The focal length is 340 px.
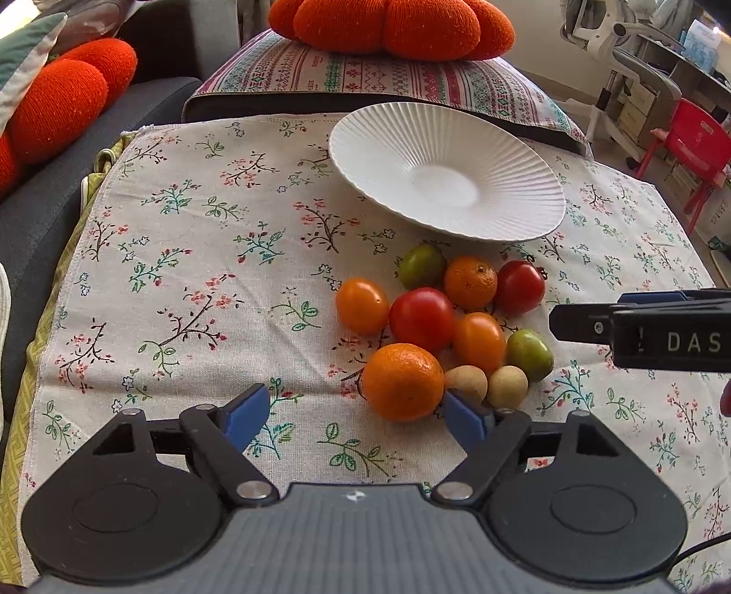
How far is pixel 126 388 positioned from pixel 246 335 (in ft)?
0.295

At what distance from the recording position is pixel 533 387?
198 millimetres

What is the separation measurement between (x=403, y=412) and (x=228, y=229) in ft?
0.635

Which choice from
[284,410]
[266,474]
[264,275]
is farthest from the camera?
[264,275]

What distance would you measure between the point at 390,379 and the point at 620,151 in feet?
6.078

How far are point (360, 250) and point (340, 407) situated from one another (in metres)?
0.116

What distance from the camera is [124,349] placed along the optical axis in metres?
0.192

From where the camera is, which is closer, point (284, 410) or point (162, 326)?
point (284, 410)

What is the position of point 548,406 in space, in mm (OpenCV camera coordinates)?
(125, 61, 189)

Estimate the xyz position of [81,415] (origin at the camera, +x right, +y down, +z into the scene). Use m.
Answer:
(-0.182, 0.069, 0.164)

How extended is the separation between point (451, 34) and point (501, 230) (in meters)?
0.267

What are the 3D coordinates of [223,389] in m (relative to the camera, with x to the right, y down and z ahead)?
(-0.078, 0.046, 0.187)

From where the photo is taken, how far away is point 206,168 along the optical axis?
29.3 centimetres

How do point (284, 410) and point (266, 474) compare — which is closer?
point (266, 474)

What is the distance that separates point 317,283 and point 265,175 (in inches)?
5.47

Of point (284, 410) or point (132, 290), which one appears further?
point (132, 290)

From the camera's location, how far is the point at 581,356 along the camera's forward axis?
0.689 ft

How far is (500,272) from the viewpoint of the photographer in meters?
0.222

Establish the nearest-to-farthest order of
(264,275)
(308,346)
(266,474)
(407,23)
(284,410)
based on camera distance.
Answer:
(266,474) → (284,410) → (308,346) → (264,275) → (407,23)

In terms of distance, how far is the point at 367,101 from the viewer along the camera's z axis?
346mm

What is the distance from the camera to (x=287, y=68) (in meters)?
0.344

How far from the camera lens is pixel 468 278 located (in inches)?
8.28

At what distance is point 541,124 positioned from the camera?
349mm
